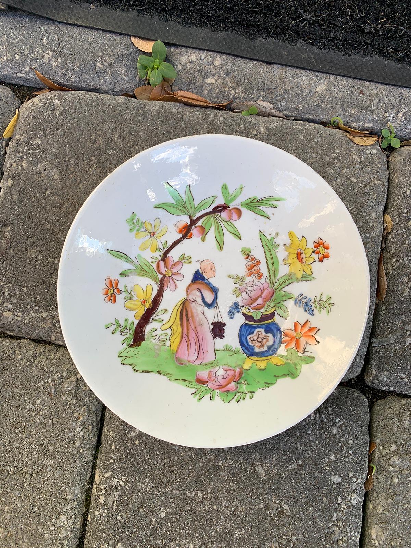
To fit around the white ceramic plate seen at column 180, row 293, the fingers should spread 7 inches.
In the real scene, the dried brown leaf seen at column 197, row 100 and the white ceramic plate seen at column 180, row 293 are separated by 5 inches, point to point.
